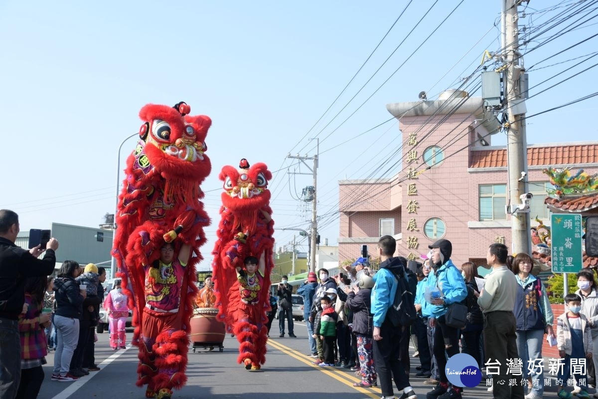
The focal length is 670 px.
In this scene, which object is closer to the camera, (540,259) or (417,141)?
(540,259)

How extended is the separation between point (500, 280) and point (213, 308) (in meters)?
8.05

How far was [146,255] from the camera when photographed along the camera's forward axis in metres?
8.16

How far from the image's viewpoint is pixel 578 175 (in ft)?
54.7

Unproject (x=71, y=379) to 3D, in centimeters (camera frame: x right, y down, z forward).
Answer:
(-342, 270, 1001)

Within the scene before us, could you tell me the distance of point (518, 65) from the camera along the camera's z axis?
13195mm

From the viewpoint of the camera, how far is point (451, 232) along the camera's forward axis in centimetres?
3500

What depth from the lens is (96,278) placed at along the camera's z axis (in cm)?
1151

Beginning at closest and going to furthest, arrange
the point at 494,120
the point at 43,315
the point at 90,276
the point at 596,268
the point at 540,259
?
the point at 43,315 < the point at 90,276 < the point at 596,268 < the point at 540,259 < the point at 494,120

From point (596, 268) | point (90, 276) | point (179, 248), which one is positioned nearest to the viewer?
point (179, 248)

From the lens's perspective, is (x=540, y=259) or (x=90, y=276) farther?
(x=540, y=259)

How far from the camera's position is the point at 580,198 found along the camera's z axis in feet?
53.6

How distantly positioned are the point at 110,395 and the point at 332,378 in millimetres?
3436

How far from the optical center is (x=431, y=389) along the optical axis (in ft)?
30.8

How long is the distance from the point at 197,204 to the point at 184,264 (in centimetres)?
79

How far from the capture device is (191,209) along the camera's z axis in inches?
334

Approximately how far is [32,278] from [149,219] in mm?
1996

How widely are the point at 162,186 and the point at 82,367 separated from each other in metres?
4.06

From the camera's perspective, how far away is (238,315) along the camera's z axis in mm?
11453

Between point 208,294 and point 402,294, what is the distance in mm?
8120

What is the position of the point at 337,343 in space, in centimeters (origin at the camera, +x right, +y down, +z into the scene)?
(73, 272, 1262)

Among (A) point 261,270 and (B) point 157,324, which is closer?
(B) point 157,324

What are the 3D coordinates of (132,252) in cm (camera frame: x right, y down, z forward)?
(-204, 65, 816)
